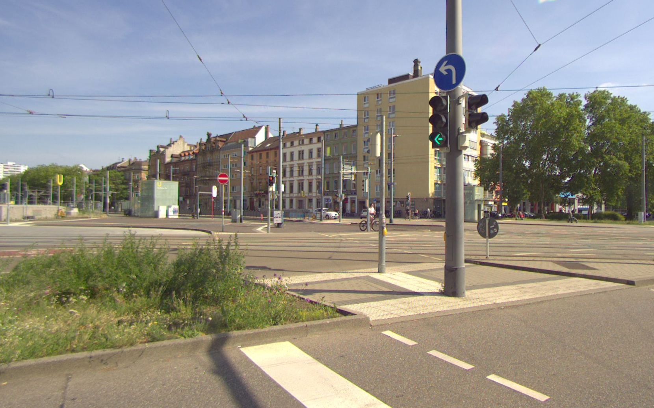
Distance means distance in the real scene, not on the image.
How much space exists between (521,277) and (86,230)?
20901 mm

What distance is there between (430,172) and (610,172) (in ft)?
85.9

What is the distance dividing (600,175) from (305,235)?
6713 centimetres

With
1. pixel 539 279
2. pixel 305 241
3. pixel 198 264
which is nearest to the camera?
pixel 198 264

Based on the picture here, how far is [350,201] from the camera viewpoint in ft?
246

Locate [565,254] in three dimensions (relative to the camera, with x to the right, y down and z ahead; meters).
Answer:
(7.43, 1.51, 11.66)

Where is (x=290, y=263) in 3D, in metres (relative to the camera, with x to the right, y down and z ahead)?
(-0.94, 1.48, 10.17)

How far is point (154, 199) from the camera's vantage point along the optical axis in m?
45.3

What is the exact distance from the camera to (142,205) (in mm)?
46718

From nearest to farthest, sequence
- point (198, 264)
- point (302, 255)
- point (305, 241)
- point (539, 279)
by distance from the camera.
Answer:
1. point (198, 264)
2. point (539, 279)
3. point (302, 255)
4. point (305, 241)

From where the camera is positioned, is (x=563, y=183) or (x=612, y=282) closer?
(x=612, y=282)

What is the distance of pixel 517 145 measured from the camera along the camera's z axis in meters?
66.5

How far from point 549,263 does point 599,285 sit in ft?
7.60

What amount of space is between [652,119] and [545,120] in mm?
27171

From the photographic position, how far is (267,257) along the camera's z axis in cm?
1087

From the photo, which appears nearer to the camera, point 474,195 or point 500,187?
point 474,195

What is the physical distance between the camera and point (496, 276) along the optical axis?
26.0 feet

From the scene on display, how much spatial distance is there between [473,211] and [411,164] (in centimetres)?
2073

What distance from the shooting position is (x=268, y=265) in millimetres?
9809

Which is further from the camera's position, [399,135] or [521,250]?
[399,135]

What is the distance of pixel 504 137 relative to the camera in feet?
208

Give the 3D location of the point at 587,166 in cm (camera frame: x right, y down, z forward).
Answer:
(3943, -543, 5651)

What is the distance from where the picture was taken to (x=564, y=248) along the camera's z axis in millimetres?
13436
